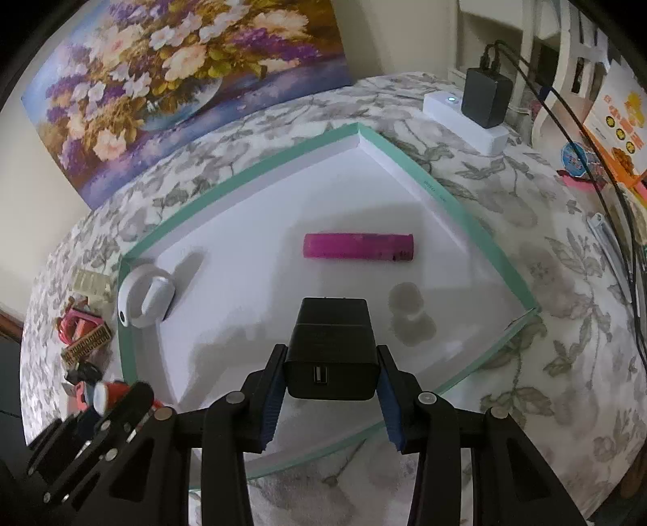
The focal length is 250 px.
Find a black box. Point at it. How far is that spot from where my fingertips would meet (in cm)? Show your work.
Where the fingertips would meet: at (329, 353), depth ≈ 12.9 cm
Black box: at (331, 362), depth ≈ 9.7 cm
Forward = object depth - fingertip depth = 9.7 - 12.9 = -3.2 cm
Right of the fingertips ≈ 0.0 cm
Down from the fingertips ≈ -0.5 cm
Distance = √(forward² + right² + down²) = √((-3.2)² + 0.0² + (-0.5)²) = 3.2 cm
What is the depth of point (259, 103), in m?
0.312
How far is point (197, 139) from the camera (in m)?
0.327
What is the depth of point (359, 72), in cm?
34.7
